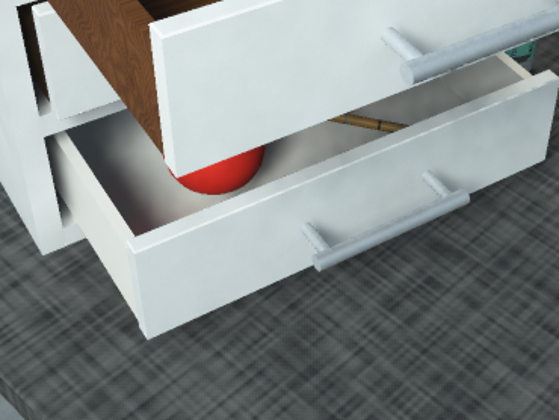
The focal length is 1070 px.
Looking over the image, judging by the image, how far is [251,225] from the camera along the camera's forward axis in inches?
25.87

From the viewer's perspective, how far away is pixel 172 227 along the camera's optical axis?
63.3cm

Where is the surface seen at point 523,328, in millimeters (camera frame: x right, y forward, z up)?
(158, 695, -77)

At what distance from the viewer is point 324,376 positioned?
2.210 ft

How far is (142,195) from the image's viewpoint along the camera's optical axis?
763 millimetres

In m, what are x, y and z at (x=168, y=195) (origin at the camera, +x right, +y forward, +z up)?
(-0.077, 0.762, 0.010)

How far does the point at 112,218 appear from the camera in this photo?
66.0cm

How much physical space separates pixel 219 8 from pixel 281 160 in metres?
0.34

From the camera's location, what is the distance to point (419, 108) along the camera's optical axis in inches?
32.50

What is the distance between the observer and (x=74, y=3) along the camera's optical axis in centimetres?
54.3

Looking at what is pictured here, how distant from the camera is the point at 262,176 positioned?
77.4 centimetres

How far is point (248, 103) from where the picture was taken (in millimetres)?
481

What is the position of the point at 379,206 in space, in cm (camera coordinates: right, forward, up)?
(6.7, 71.2, 0.2)
